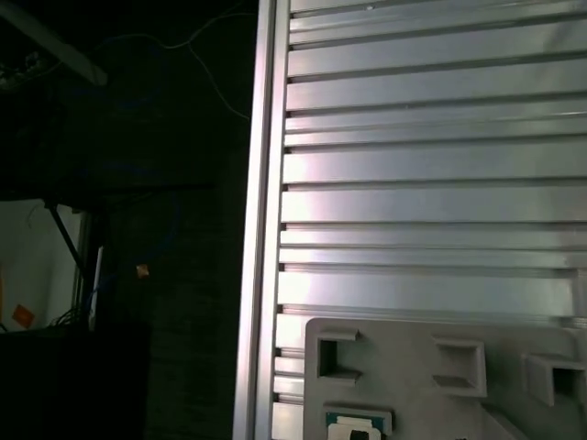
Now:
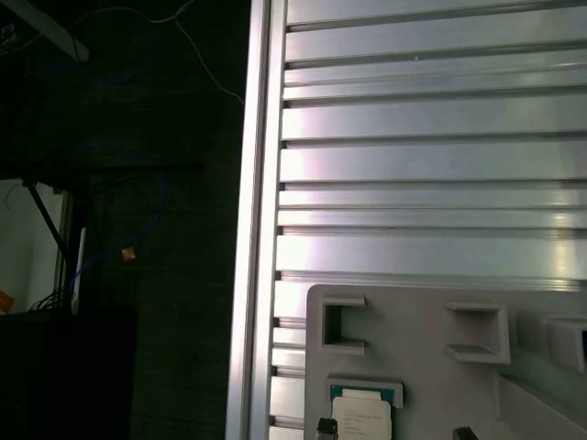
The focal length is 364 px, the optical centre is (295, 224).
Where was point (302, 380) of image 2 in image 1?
[301, 407]
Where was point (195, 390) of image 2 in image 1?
[206, 405]
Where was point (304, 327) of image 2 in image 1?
[303, 357]
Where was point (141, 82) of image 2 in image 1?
[156, 105]
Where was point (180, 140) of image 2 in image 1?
[193, 160]
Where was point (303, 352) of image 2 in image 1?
[302, 380]
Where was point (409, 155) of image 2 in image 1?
[402, 198]
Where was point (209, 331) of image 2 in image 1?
[220, 347]
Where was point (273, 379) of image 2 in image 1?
[275, 404]
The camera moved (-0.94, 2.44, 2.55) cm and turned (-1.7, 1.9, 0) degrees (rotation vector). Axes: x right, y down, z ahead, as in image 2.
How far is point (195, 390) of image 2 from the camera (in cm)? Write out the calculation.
Same point in image 1: (206, 405)
Lens distortion: small
Without the rotation = (206, 405) rotated by (1.7, -1.9, 0) degrees = (194, 393)
Parallax in y = 393 - 390 = 3 px, too small to triangulate
Depth by eye ~ 114.4 cm
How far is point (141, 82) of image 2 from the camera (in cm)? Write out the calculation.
Same point in image 1: (156, 105)
Lens distortion: small
Without the rotation = (156, 105) rotated by (1.7, -1.9, 0) degrees = (140, 91)
Parallax in y = 91 - 82 = 9 px, too small to triangulate
Depth by eye ~ 128.5 cm
